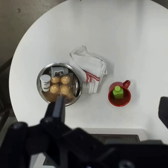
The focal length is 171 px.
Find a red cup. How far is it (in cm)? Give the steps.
Pixel: (119, 102)
Opposite edges: (118, 82), (120, 106)
Apparent size = √((120 − 118)² + (106 − 82)²) = 24 px
Actual size ≈ 11.0 cm
Distance = focal length × actual size ÷ apparent size = 171 × 11.0 ÷ 24 = 78.4 cm
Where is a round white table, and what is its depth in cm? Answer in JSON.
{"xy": [153, 56], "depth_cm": 72.5}
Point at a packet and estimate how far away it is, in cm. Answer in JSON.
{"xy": [74, 84], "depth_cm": 74.3}
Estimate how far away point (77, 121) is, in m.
0.881
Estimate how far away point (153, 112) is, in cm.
81.3
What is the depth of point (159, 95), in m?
0.782
